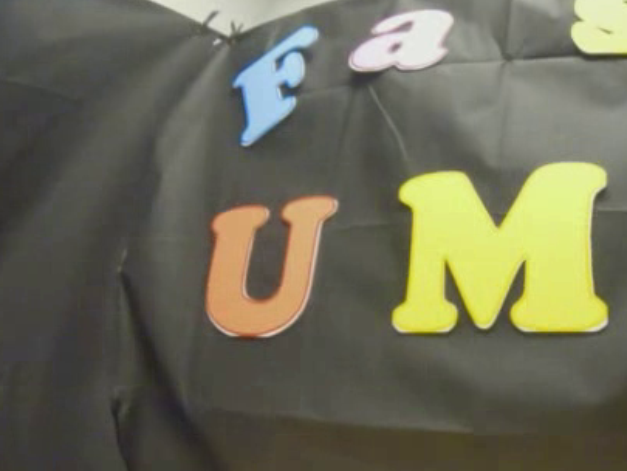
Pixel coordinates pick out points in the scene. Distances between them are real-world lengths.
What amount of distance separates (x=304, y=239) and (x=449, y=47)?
1.812 feet

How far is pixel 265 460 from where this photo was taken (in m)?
0.892

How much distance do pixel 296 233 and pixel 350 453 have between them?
1.628ft

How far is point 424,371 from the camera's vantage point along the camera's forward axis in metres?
0.769

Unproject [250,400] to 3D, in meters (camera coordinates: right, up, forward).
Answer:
(-0.145, -0.344, 0.944)

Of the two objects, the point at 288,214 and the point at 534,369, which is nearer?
the point at 534,369

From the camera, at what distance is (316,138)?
1.118 m

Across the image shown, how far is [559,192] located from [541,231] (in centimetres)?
8.4

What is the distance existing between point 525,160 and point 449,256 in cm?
23.4

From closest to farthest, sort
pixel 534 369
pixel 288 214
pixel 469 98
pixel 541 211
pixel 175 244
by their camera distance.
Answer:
pixel 534 369 < pixel 541 211 < pixel 469 98 < pixel 288 214 < pixel 175 244

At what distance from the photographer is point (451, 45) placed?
1020mm

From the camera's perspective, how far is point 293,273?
3.300ft

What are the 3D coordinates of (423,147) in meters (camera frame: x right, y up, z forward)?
(0.197, 0.191, 0.942)

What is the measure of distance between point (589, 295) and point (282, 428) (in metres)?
0.617

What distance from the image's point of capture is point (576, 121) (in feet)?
2.604

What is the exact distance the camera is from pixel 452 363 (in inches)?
29.42

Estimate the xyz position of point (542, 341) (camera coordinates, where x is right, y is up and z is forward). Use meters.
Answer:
(0.349, -0.183, 0.679)

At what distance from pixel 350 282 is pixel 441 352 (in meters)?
0.236

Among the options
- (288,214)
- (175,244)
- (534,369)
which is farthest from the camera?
(175,244)

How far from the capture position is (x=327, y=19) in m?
1.294

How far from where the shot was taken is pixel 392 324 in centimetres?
83.7

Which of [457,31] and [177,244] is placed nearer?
[457,31]

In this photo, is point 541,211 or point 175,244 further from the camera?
point 175,244
